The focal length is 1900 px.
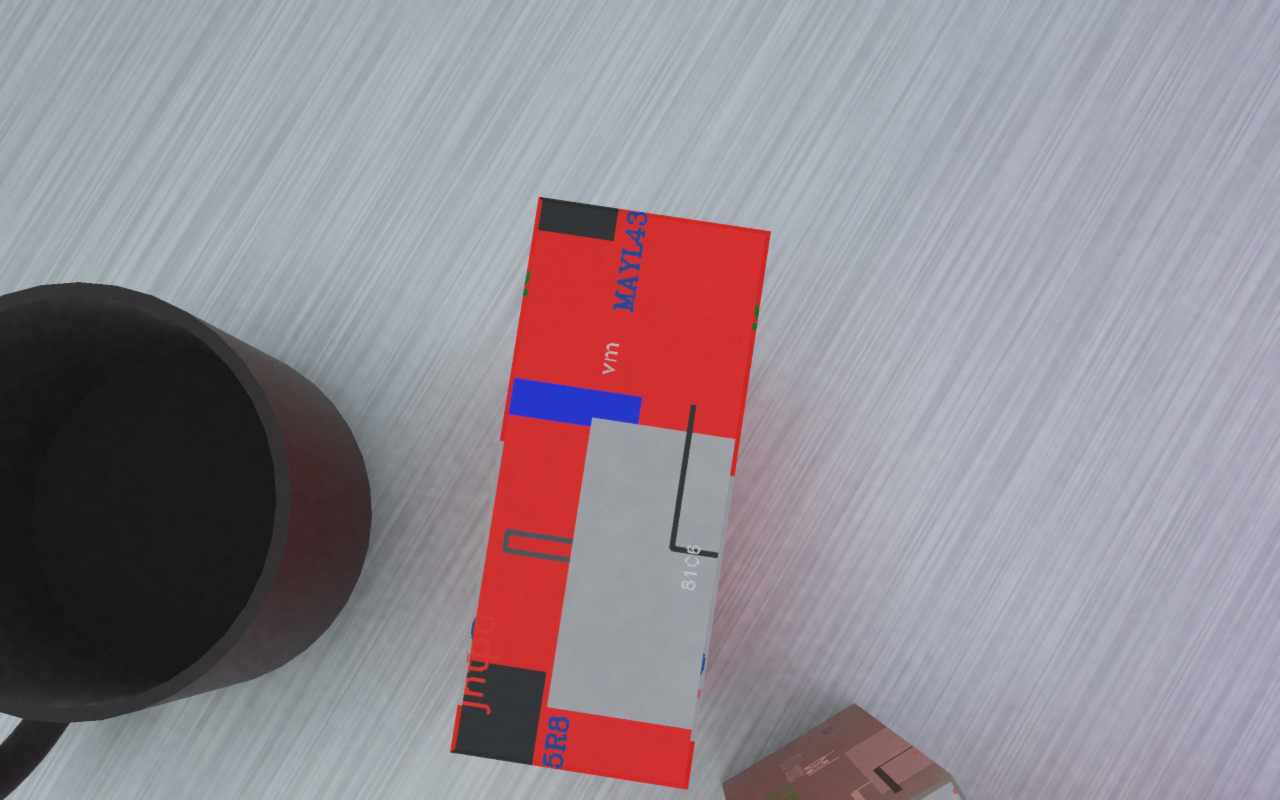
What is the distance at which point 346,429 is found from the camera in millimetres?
480

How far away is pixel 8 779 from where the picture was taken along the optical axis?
1.443 feet

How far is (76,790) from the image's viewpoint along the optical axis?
48.1cm

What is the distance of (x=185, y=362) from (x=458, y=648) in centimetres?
10.1

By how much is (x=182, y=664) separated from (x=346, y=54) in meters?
0.163

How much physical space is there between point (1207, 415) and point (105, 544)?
0.930 feet

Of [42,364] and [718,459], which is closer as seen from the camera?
[718,459]

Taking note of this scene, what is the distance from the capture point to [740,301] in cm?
30.9

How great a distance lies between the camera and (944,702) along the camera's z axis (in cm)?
48.0

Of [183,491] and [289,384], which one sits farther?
[183,491]

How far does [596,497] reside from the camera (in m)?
0.307

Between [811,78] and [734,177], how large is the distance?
3.3 centimetres

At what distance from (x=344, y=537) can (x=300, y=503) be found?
2.27 inches

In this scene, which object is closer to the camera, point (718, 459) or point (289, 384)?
point (718, 459)

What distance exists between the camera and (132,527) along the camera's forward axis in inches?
19.02

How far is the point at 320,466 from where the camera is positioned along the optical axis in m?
0.420

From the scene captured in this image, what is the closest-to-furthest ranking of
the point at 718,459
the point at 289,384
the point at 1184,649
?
the point at 718,459 → the point at 289,384 → the point at 1184,649

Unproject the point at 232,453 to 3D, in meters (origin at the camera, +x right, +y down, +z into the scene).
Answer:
(-0.104, 0.014, 0.484)

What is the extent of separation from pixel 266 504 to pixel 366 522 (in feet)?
0.088

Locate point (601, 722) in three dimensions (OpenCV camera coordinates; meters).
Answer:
(-0.006, 0.052, 0.304)

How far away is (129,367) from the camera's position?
486mm

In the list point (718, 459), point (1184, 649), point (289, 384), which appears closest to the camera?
point (718, 459)

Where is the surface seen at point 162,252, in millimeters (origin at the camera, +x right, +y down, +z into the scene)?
(-124, -38, 493)
